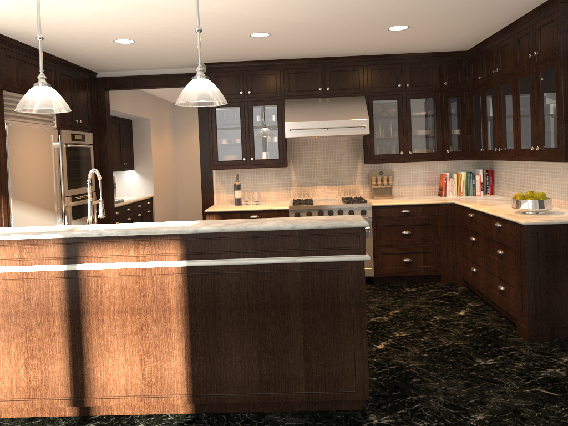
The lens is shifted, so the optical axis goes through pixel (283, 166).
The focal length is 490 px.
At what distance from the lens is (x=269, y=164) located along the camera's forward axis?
5.73 meters

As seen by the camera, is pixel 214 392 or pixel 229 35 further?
pixel 229 35

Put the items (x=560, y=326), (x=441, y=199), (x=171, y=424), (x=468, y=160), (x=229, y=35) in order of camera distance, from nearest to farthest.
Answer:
(x=171, y=424) < (x=560, y=326) < (x=229, y=35) < (x=441, y=199) < (x=468, y=160)

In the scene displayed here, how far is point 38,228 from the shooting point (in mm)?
2946

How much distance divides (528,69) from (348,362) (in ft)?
9.74

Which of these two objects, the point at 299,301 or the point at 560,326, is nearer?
the point at 299,301

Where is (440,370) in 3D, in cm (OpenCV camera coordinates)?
(104, 136, 326)

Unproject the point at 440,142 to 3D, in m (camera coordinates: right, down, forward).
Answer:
(1.80, -0.28, 5.66)

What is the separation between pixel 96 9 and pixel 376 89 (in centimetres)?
323

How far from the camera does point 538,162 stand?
15.4ft

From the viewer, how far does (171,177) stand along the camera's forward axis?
9209 millimetres

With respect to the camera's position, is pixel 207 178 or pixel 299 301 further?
pixel 207 178

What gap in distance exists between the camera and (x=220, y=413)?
2.83 metres

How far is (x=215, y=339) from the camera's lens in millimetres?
2754

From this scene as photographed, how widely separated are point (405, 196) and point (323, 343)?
3.54 meters

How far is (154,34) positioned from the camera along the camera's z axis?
4342mm

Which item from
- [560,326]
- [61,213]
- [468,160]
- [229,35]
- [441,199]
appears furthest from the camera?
[468,160]

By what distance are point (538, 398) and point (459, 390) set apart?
0.43m

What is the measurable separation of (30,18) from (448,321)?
4163 mm

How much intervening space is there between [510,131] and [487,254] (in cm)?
117

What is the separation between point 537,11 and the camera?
3992 millimetres

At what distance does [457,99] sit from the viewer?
5.65 metres

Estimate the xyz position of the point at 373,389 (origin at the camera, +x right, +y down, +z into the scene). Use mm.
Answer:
(556, 1383, 3039)
